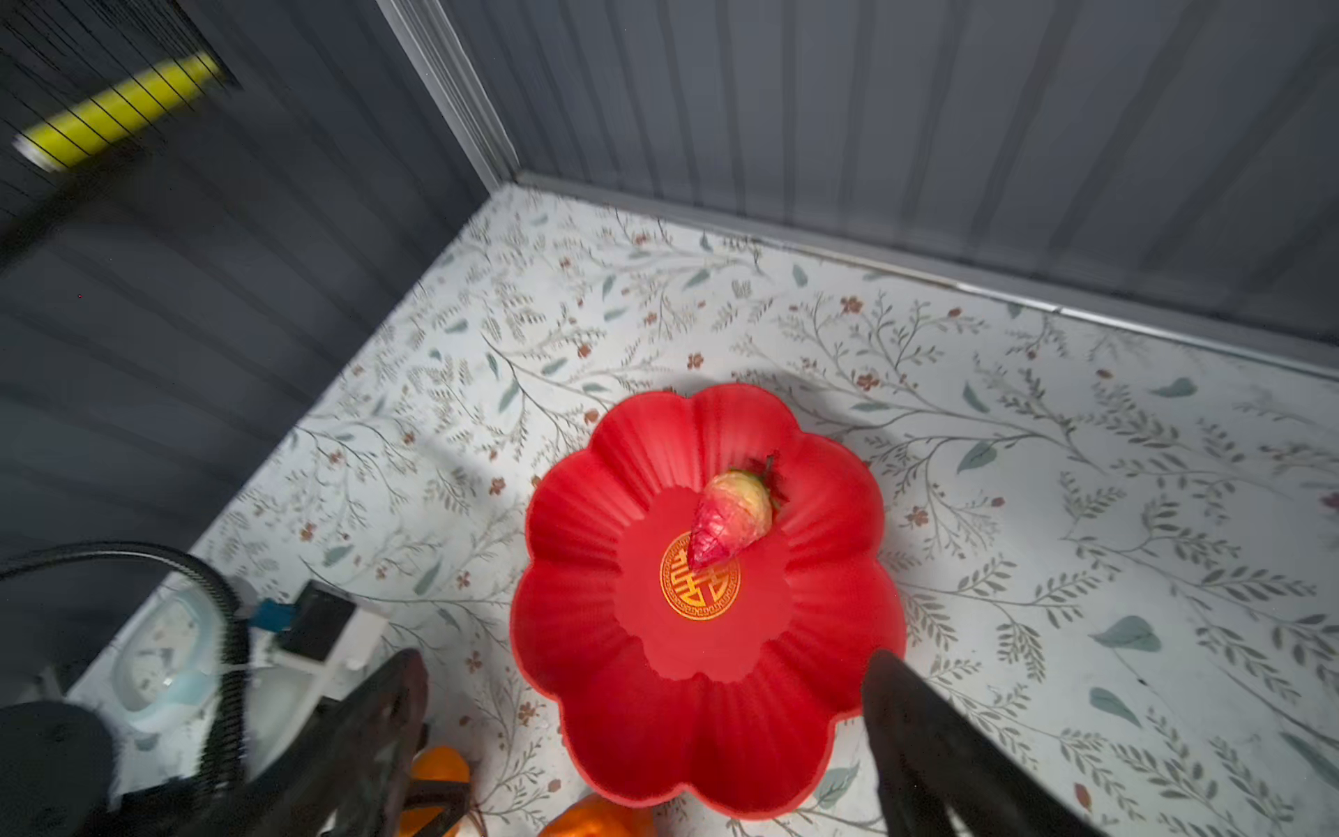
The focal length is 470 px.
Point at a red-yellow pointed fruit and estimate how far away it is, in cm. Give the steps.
Location: (732, 521)
Edges: (696, 514), (766, 532)
Apparent span = √((766 − 696)² + (532 − 514)²) = 72 px
Actual span ≈ 4.8 cm
Distance = focal length × actual span ÷ apparent span = 470 × 4.8 ÷ 72 = 31.3 cm
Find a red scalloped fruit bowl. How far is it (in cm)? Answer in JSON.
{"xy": [699, 672], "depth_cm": 31.7}
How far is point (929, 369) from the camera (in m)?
0.375
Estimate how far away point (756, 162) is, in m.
0.473
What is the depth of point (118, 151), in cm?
30.1
